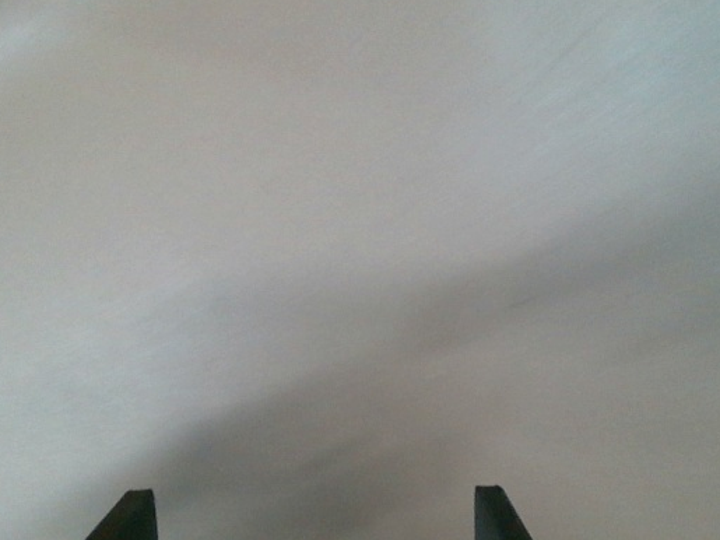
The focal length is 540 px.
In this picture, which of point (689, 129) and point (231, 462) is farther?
point (231, 462)

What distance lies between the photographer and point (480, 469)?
0.267m

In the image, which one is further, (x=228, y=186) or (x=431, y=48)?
(x=228, y=186)

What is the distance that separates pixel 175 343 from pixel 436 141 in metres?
0.169

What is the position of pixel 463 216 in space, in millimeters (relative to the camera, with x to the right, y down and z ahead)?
(49, -25, 258)

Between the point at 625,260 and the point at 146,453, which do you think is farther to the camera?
the point at 146,453

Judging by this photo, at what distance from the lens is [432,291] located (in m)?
0.264

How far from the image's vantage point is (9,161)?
0.288 meters

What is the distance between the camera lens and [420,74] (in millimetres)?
255

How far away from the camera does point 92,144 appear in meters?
0.280

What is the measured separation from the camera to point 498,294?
25.9 centimetres

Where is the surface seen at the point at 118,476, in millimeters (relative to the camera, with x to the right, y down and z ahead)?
(-138, 118, 299)

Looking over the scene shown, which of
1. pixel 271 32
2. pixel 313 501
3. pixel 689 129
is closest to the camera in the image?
pixel 689 129

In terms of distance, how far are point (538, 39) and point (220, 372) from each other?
0.731ft

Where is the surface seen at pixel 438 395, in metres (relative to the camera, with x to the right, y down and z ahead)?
(0.039, 0.063, 0.268)

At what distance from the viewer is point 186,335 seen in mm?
284

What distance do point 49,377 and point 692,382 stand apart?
33.5 centimetres

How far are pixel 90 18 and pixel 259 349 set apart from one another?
18.6cm

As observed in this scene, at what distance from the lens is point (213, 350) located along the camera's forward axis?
0.929 feet

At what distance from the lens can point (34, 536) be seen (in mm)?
313

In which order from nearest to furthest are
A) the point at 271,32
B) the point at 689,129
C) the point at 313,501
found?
the point at 689,129 < the point at 271,32 < the point at 313,501

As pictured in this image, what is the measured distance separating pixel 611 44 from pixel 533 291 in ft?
0.373

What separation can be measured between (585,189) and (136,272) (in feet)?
0.745
